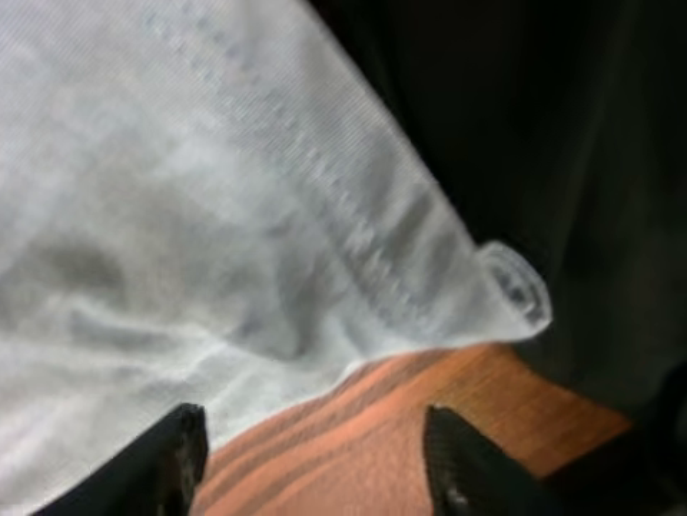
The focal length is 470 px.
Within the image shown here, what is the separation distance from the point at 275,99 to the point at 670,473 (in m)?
0.169

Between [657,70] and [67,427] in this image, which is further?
[67,427]

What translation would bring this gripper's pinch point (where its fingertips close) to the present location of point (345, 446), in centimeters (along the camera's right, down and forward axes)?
(0.7, 3.0, 6.4)

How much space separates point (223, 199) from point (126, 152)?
19 millimetres

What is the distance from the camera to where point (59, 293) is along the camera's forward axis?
9.5 centimetres

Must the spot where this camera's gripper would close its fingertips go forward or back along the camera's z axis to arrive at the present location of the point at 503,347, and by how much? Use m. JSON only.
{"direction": "forward", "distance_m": 0.045}

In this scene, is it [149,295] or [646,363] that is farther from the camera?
[646,363]

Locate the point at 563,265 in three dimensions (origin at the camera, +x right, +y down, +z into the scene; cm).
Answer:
(5.3, 0.2, 11.5)

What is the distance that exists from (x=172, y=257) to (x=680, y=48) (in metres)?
0.106

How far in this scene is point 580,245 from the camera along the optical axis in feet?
0.371

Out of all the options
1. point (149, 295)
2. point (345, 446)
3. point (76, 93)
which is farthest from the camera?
point (345, 446)

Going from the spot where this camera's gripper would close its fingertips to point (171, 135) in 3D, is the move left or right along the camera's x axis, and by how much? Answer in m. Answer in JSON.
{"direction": "left", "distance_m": 0.025}

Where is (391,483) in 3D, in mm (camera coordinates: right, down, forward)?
(18, 86, 177)

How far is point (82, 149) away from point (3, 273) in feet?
0.113

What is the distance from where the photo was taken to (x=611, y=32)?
7.0cm

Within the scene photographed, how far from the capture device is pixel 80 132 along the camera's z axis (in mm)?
79

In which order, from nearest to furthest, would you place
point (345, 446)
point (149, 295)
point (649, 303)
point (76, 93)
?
point (76, 93) < point (149, 295) < point (649, 303) < point (345, 446)

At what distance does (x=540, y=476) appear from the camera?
188 mm

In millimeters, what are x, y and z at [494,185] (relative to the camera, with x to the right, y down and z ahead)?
(28, -13, 88)

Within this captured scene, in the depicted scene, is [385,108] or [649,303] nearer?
[385,108]

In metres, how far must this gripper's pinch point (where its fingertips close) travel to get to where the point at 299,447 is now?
0.069

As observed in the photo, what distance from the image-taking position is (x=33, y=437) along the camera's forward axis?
13.2 cm

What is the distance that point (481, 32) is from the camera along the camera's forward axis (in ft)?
0.231

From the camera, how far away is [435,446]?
0.091 meters

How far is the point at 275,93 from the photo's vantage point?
0.073m

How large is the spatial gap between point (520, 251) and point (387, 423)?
0.274 ft
